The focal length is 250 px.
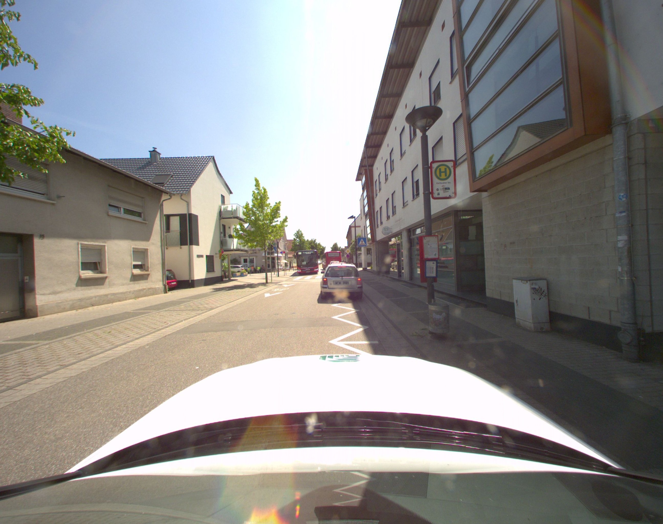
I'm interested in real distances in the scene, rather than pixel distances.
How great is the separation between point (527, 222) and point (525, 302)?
1630 mm

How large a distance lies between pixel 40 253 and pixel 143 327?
5.67 m

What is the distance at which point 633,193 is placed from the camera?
3.35 meters

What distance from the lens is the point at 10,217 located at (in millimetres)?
7718

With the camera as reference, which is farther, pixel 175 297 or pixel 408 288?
pixel 175 297

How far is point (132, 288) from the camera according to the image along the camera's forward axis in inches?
488

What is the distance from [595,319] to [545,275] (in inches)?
43.6

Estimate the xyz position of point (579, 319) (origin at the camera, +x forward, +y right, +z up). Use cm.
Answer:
(414, 407, -97)

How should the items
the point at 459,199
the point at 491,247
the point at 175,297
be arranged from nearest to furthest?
the point at 491,247 → the point at 459,199 → the point at 175,297

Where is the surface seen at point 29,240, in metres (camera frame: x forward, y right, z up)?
(8.30, -10.27, 0.66)

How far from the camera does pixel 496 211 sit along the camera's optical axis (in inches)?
240

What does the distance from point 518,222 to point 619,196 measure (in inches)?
80.3

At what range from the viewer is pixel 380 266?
23326 millimetres

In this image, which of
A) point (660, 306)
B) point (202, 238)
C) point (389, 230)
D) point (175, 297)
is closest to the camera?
point (660, 306)

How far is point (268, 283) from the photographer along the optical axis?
65.2 ft

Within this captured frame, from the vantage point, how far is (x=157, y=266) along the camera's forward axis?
1426cm

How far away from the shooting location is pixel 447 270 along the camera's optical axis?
1012 cm

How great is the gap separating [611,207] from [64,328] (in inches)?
479

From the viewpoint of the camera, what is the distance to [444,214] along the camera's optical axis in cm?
1011

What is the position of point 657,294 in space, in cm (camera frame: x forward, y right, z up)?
(334, 432, -45)

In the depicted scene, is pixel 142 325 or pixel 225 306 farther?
pixel 225 306

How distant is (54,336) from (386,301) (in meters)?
9.30

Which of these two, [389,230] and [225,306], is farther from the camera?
[389,230]
